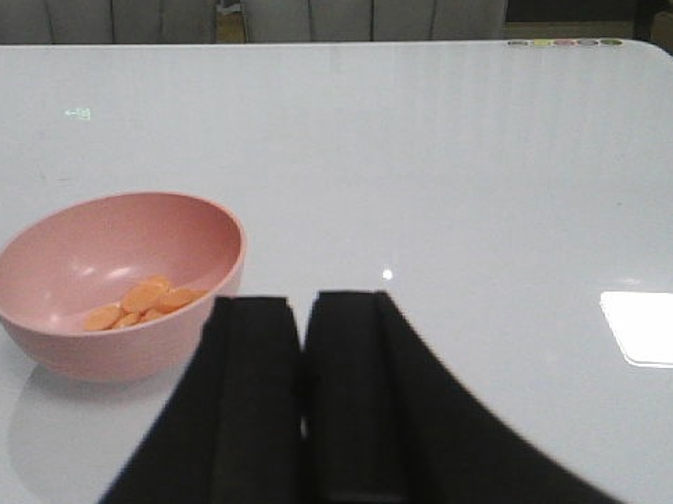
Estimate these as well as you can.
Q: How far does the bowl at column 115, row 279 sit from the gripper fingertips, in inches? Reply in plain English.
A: Measured from the fingertips, the bowl at column 115, row 279 is 12.7 in away.
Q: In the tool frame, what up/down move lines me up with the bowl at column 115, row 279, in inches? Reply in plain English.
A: The up/down offset of the bowl at column 115, row 279 from the tool axis, in gripper coordinates, is 5.7 in down.
